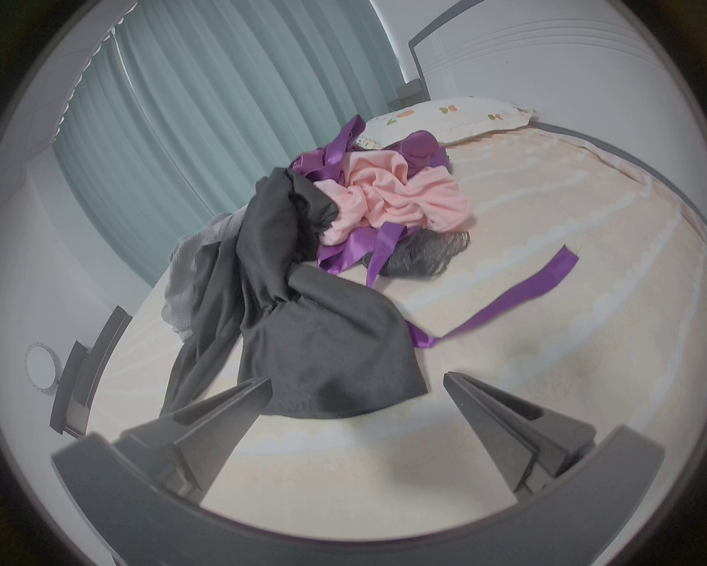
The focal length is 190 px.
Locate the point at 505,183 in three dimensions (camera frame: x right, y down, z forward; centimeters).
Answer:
(20.4, -13.4, 19.5)

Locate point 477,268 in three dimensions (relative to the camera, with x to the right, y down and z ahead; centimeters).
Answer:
(10.0, -1.2, 13.7)

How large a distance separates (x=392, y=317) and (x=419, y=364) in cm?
3.5

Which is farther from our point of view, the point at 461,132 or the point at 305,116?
the point at 305,116

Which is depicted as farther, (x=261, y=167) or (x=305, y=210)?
(x=261, y=167)

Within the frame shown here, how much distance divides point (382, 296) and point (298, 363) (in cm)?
8.1

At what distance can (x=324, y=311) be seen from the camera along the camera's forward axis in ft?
0.533

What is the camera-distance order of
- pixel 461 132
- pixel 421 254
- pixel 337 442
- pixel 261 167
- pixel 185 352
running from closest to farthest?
pixel 337 442, pixel 421 254, pixel 185 352, pixel 461 132, pixel 261 167

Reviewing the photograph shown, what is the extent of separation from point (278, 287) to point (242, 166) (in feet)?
4.710

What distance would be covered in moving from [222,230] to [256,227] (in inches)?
3.81

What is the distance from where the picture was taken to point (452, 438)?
75 mm

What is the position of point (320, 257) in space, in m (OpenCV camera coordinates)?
(-0.037, -0.030, 0.214)

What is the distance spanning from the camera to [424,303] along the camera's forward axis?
0.449ft

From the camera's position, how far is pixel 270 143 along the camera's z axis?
1037 millimetres

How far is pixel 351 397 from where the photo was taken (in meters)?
0.106

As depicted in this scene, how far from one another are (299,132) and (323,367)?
4.633ft

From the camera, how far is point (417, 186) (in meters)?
0.173

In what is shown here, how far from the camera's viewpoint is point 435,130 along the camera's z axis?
34.9 centimetres

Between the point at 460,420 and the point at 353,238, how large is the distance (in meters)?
0.178

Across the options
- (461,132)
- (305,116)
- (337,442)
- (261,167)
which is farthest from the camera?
(261,167)

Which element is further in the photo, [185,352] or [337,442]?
[185,352]

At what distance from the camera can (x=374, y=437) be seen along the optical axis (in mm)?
90

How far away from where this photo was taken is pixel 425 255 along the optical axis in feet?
0.522
